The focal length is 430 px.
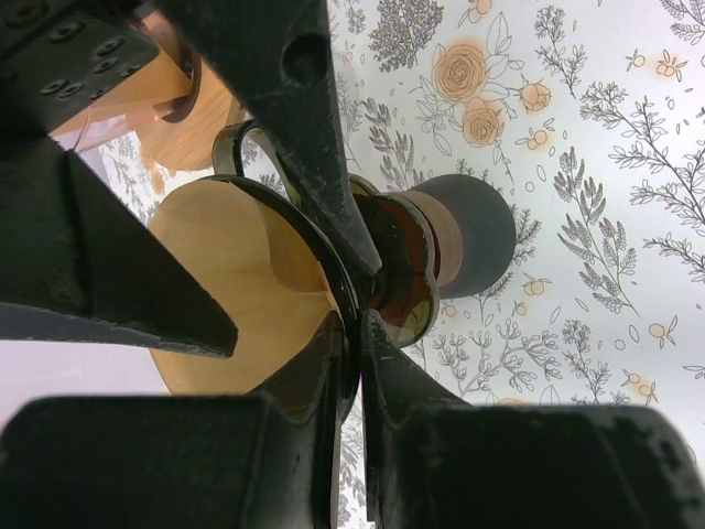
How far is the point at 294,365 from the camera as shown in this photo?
9.7 centimetres

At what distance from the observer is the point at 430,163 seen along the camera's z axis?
1.081 feet

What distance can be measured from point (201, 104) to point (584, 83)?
0.231 meters

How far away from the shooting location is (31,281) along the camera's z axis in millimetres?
81

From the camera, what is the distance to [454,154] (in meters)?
0.317

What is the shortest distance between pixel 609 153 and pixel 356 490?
247mm

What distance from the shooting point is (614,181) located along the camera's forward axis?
261mm

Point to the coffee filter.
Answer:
(237,281)

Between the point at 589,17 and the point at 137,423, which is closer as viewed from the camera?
the point at 137,423

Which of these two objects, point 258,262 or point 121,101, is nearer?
point 258,262

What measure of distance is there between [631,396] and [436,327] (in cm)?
14.0

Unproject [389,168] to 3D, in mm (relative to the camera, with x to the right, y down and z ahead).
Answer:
(25, -79, 351)

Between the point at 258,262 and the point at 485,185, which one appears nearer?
the point at 258,262

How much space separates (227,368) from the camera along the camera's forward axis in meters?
0.159

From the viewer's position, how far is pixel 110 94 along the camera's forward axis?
201mm

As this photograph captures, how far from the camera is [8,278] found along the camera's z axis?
76mm

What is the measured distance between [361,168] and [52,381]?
0.459 meters

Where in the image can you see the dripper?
(410, 259)

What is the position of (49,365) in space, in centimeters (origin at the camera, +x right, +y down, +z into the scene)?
(-37.6, 12.1, 51.8)
